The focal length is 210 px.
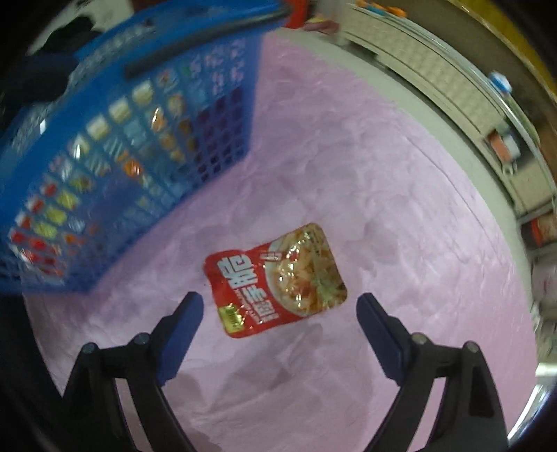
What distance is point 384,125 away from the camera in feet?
0.651

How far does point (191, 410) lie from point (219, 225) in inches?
5.96

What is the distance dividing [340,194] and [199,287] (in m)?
0.132

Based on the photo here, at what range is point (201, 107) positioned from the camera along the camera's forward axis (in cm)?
10.6

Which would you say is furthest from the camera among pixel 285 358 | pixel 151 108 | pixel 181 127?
pixel 285 358

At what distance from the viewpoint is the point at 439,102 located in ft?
2.665

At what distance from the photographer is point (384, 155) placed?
0.607ft

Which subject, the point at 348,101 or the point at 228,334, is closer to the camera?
the point at 228,334

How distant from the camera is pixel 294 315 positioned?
0.141 m

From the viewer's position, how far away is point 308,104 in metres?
0.198

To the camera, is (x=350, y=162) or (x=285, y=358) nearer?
(x=285, y=358)

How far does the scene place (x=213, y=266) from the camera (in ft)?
0.482

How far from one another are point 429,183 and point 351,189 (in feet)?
0.326

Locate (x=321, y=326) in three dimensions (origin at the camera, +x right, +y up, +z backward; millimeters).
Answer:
(30, -64, -140)

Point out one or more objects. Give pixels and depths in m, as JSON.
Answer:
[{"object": "red pouch", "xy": [275, 280], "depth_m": 0.146}, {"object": "basket", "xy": [115, 150], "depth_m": 0.083}, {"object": "pink cloth", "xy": [348, 156], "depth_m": 0.181}]

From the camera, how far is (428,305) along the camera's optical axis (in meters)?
0.147

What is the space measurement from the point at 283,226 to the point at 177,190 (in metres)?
0.091

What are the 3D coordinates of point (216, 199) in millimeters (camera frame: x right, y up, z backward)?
(-50, 29, -161)
